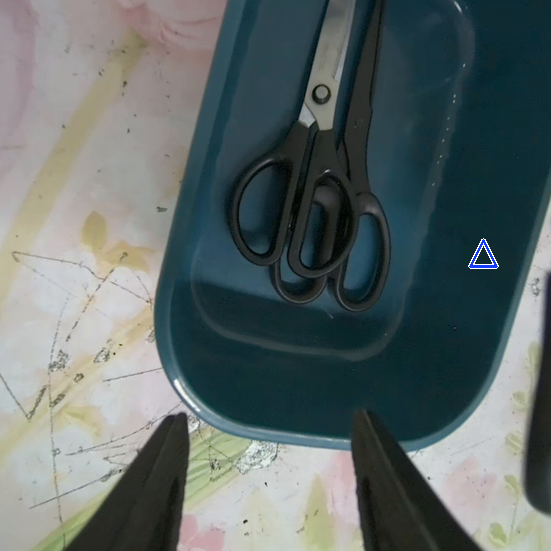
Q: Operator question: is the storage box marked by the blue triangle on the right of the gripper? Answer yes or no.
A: yes
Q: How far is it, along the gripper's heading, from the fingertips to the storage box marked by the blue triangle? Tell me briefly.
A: Approx. 108 mm.
